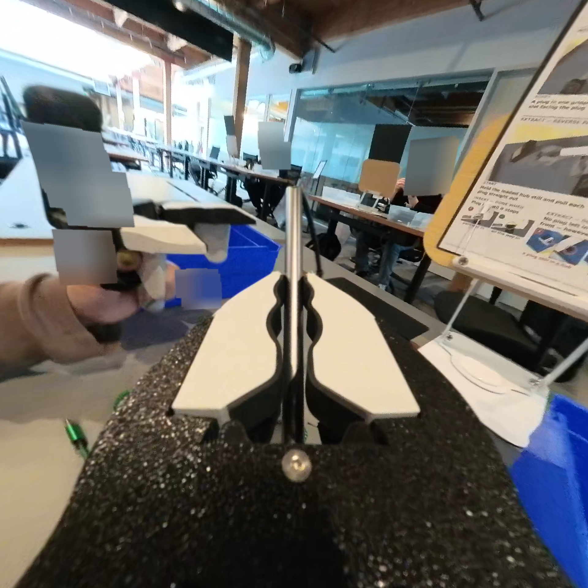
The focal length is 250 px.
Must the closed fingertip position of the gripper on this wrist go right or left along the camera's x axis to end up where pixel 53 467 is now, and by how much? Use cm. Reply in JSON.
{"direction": "left", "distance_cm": 17.9}

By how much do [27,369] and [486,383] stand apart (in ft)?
1.900

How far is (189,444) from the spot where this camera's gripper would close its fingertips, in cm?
10.1

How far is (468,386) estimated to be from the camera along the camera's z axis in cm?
37.1

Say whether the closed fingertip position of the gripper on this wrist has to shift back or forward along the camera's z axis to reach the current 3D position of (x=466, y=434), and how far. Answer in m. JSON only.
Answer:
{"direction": "back", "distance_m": 0.085}

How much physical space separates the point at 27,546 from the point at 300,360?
20.4 cm

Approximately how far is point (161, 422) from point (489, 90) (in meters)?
4.365

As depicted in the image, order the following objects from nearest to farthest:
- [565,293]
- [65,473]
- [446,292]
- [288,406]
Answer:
[288,406] < [65,473] < [565,293] < [446,292]

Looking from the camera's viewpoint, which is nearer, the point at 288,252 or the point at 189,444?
the point at 189,444

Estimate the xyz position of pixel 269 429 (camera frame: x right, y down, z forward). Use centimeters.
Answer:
(-2.4, 13.1, 23.9)

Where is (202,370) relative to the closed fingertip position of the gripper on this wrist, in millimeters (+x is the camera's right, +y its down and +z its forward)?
(-28, 32, -70)

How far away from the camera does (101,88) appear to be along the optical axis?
4.955 metres

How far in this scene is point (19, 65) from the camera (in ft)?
13.657

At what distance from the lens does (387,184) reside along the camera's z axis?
6.020 feet

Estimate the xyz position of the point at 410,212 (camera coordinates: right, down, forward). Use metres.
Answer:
(0.790, -0.553, 1.673)

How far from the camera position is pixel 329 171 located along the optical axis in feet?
16.399

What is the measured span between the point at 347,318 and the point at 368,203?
84.49 inches

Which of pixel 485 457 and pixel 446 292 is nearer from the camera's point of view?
pixel 485 457

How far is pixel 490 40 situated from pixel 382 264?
306.6 cm

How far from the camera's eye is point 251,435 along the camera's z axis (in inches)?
9.03

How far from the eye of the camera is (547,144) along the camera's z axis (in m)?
0.329

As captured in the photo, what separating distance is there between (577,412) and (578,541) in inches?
5.91

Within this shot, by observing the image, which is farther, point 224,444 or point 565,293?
point 565,293

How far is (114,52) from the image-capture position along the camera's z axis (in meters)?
4.826

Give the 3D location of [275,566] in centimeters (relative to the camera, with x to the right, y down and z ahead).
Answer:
(-0.3, 4.2, 3.8)

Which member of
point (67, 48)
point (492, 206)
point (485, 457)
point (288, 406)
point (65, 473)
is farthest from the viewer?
point (67, 48)

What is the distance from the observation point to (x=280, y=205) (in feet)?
11.693
